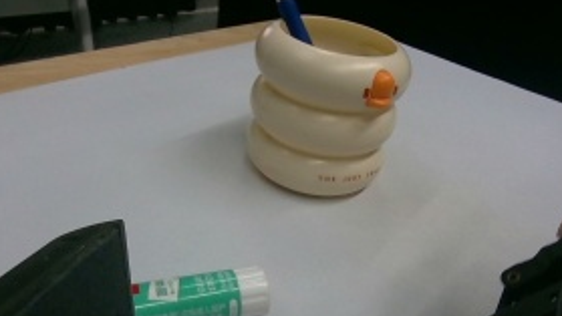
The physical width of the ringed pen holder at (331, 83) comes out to 3.9 inches.
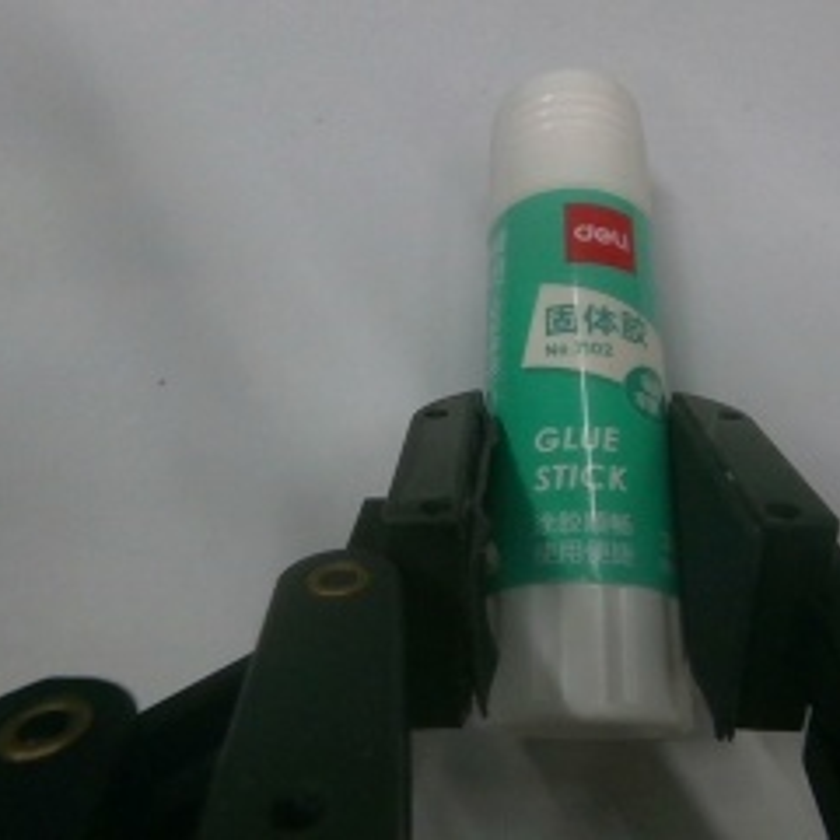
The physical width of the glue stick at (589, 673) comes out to 0.8 inches.
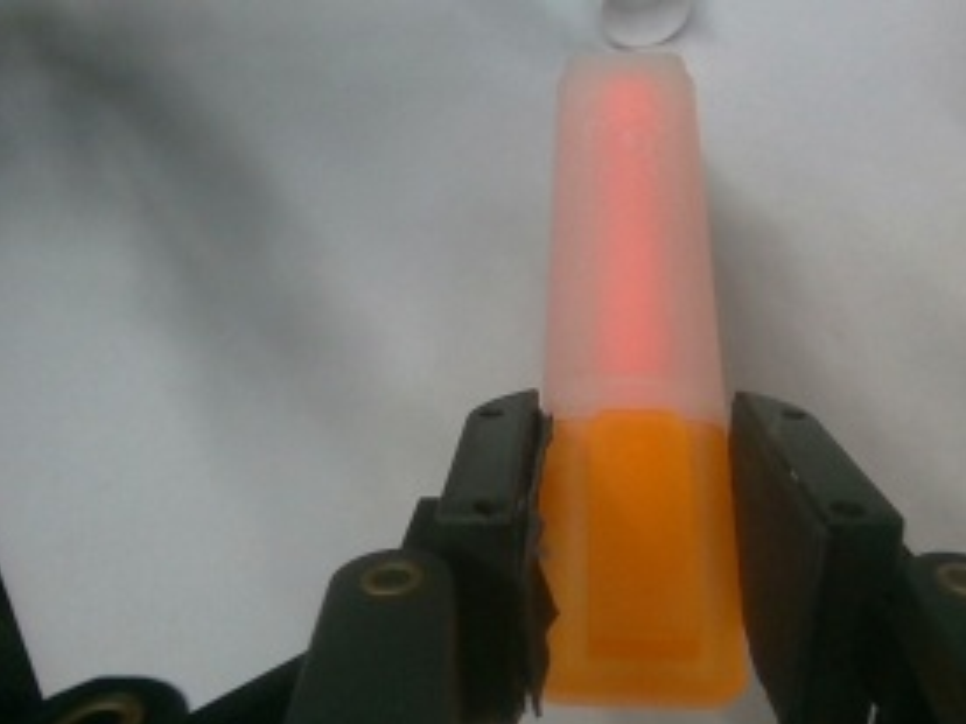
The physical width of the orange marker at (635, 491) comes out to 0.8 inches.
